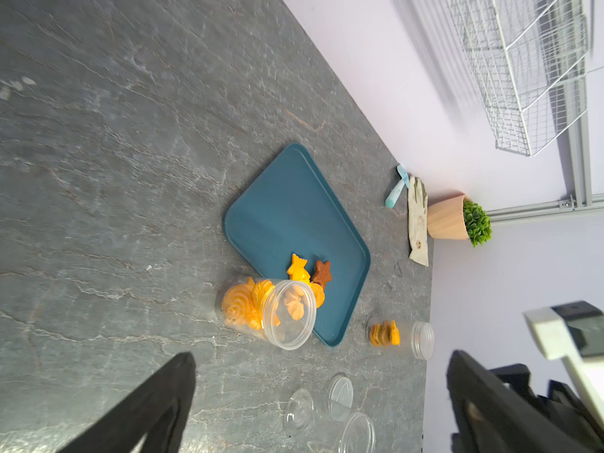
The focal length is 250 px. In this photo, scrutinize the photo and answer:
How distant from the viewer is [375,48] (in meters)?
0.512

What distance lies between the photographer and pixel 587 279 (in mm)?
618

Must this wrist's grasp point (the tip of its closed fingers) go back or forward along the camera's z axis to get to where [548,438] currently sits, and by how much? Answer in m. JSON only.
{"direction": "back", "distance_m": 0.040}

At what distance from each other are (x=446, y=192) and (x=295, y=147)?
0.611 m

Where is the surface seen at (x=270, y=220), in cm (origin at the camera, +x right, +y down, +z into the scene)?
(-4.8, -0.9, 40.0)

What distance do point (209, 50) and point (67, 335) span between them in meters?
0.356

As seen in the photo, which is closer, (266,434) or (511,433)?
(511,433)

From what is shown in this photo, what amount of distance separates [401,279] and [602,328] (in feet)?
1.698

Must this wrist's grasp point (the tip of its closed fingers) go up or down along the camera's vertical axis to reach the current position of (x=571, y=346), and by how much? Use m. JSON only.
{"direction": "down", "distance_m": 0.033}

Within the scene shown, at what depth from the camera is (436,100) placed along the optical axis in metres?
0.568

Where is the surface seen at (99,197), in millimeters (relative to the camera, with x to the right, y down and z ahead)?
(-202, -27, 264)

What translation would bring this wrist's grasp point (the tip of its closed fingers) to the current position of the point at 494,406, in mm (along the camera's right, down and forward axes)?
(48, -3, -28)

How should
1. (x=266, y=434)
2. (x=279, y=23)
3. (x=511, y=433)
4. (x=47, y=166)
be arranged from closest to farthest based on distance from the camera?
(x=511, y=433), (x=47, y=166), (x=266, y=434), (x=279, y=23)

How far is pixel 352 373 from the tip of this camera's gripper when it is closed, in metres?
0.469

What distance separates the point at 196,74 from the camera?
0.348 m

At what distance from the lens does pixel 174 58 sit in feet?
1.082

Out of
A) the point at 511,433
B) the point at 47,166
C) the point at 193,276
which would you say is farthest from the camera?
the point at 193,276

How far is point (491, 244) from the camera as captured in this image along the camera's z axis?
2.625ft

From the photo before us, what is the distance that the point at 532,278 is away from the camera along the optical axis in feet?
2.280

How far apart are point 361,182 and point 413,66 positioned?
0.248 metres

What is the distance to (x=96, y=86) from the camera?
272 mm

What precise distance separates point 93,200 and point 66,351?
5.13 inches

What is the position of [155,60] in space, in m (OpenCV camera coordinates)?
(-0.176, -0.188, 0.314)

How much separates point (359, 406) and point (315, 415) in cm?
12.8

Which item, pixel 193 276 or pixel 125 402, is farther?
pixel 193 276

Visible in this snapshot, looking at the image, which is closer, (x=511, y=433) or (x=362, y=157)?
(x=511, y=433)

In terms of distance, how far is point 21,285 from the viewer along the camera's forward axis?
0.224 metres
